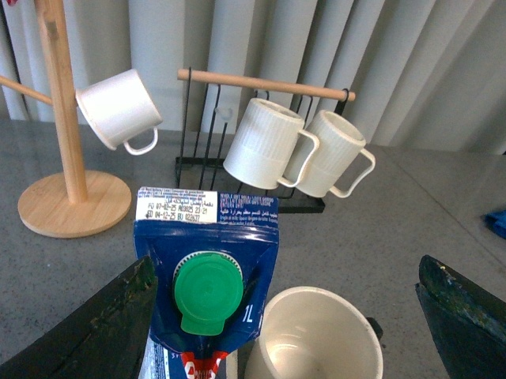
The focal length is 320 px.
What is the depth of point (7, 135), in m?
0.499
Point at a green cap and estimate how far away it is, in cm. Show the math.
Position in the image: (208, 282)
Endpoints: (208, 252), (208, 335)
Span in pixels = 335 − 252 = 83 px
Real span ≈ 3.5 cm
Depth = focal length × real span ÷ span in pixels = 320 × 3.5 ÷ 83 = 13.5 cm
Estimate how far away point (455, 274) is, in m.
0.086
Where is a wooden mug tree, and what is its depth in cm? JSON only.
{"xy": [74, 203], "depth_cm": 38.9}
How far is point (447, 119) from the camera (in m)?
0.818
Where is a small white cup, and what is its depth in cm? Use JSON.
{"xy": [269, 129], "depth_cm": 37.5}
